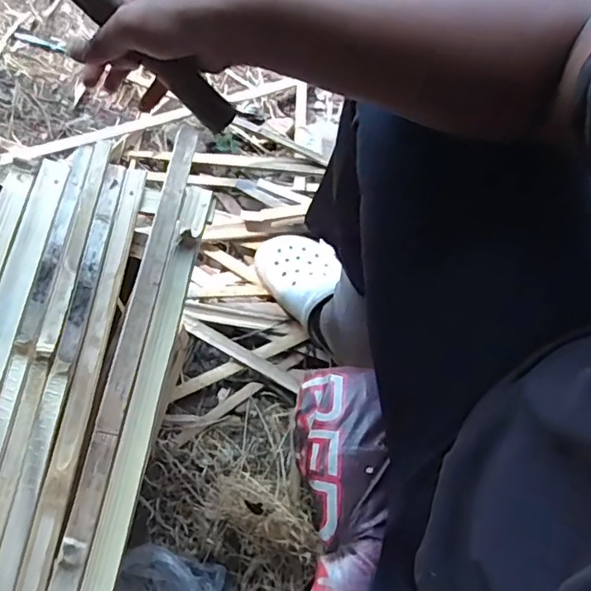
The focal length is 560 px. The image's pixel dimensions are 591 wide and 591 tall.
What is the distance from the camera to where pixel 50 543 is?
425 mm

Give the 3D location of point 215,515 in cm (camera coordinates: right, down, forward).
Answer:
(-11.3, 29.6, 73.9)

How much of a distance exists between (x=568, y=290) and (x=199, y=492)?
543mm

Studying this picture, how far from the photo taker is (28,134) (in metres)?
1.008

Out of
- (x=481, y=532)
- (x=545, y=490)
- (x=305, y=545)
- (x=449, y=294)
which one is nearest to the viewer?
(x=545, y=490)

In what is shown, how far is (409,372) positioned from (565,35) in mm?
316

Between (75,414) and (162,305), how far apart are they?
12.8 cm

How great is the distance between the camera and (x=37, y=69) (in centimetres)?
106.4

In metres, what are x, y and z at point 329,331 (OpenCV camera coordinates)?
(0.040, 0.051, 0.798)

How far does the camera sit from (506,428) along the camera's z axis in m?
0.375

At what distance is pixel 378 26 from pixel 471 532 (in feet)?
1.110

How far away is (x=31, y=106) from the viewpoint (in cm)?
102.7

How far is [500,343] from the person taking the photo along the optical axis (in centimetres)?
55.0

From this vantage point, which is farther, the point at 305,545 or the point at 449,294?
the point at 305,545

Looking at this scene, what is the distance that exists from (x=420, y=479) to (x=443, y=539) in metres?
0.102

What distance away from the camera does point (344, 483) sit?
1.940ft

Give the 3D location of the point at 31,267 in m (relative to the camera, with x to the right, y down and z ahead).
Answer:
(-0.265, -0.027, 0.519)

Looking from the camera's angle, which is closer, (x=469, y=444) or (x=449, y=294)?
(x=469, y=444)

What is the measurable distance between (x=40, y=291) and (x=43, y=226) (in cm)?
7.2

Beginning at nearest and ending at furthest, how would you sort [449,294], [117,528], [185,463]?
[117,528]
[449,294]
[185,463]

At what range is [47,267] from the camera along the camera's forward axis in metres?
0.521

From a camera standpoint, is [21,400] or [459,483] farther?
[21,400]

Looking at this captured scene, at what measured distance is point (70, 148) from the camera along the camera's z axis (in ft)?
3.005
